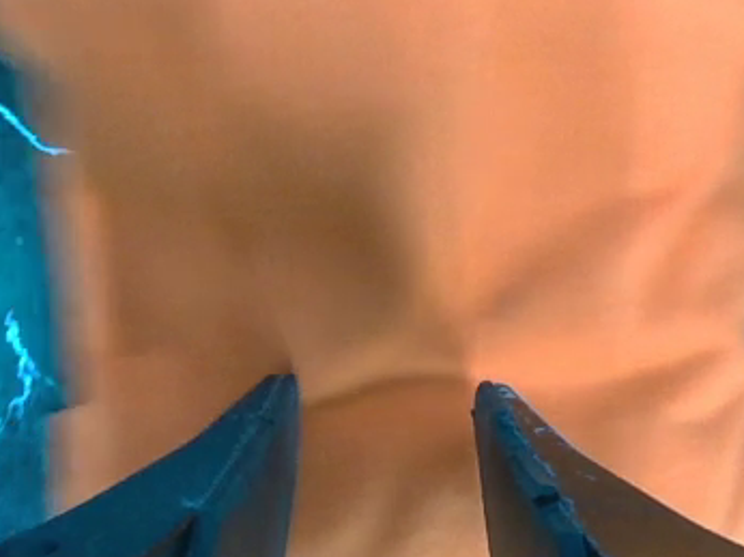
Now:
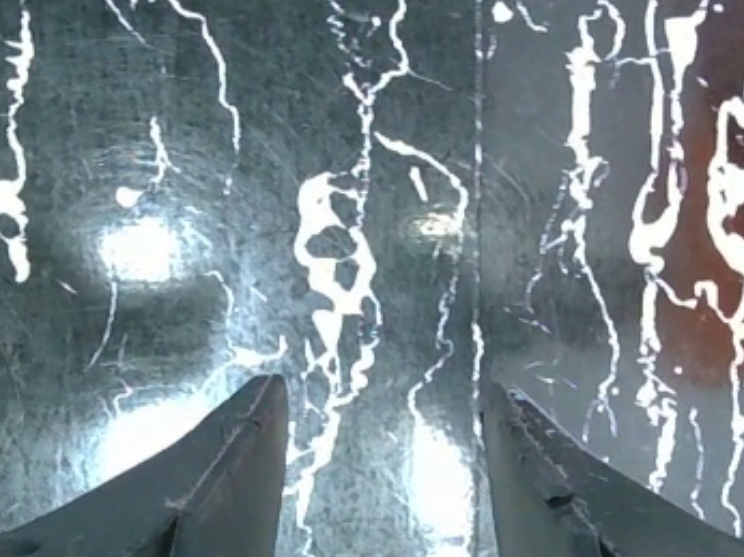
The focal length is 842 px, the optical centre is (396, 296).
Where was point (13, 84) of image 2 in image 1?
out of view
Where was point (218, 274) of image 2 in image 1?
hidden
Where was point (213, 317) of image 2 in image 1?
out of view
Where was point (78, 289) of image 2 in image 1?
out of view
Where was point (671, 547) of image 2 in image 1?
on the gripper
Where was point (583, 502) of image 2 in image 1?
on the gripper
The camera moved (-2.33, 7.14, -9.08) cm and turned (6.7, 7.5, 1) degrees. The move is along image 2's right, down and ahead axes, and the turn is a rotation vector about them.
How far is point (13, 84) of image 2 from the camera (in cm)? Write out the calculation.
In image 1: out of view, so can't triangulate
Depth by eye: about 21.7 cm
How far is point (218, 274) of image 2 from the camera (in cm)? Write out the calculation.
In image 1: hidden, so can't triangulate
Depth by eye: about 24.5 cm
